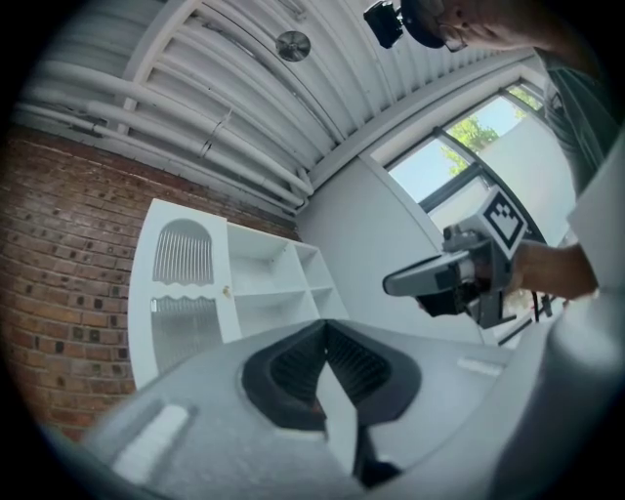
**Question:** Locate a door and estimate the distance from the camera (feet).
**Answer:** (184, 294), 1.0 feet

